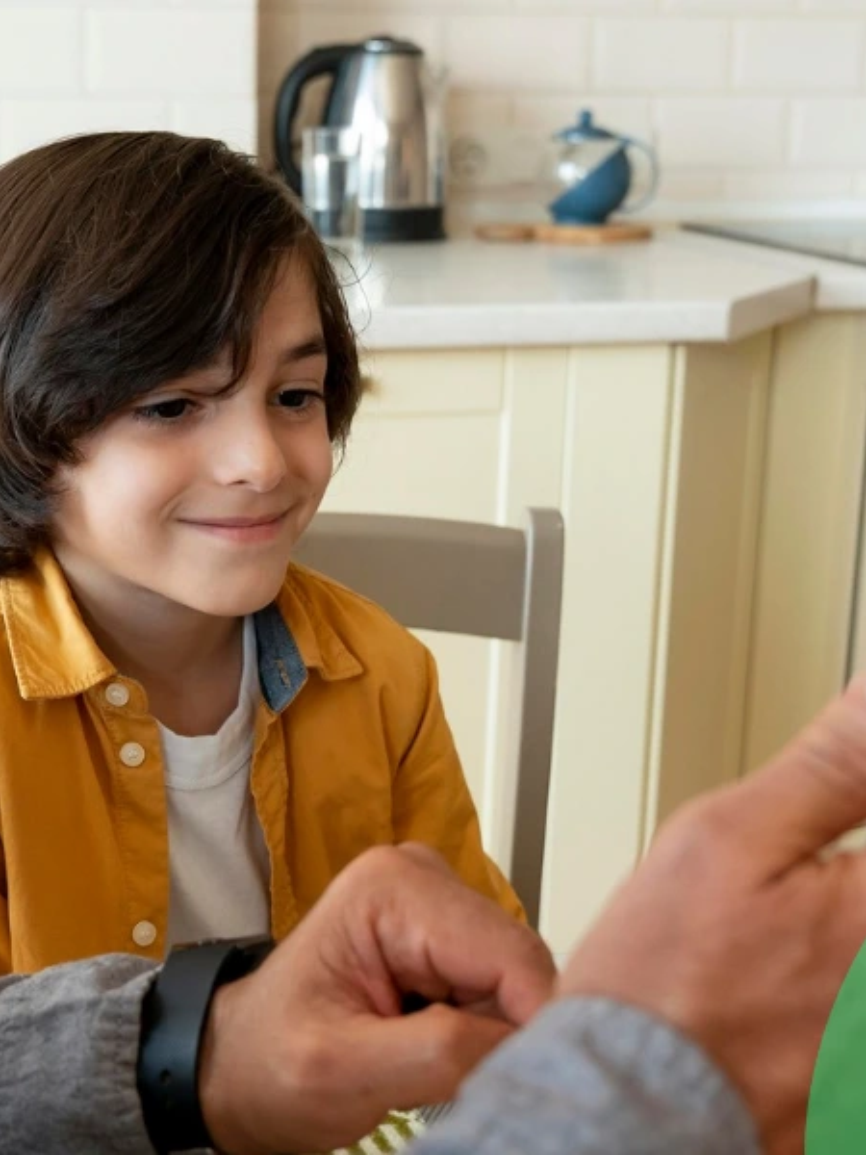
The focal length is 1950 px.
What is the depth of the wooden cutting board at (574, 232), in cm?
242.4
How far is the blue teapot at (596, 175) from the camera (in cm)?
244.9
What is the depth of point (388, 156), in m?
2.383
